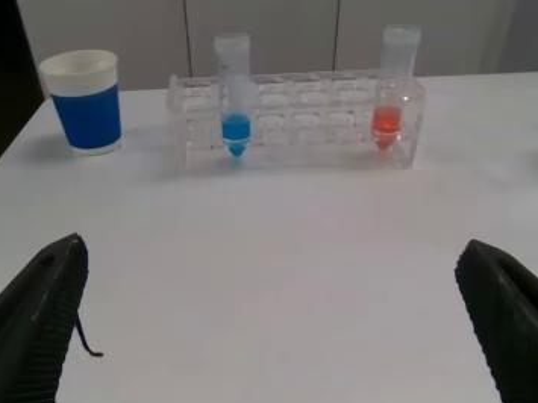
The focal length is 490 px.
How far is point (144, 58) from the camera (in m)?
1.30
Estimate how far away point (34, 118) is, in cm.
61.9
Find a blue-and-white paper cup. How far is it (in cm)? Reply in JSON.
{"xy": [78, 73], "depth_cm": 47.0}
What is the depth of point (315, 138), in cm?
47.9
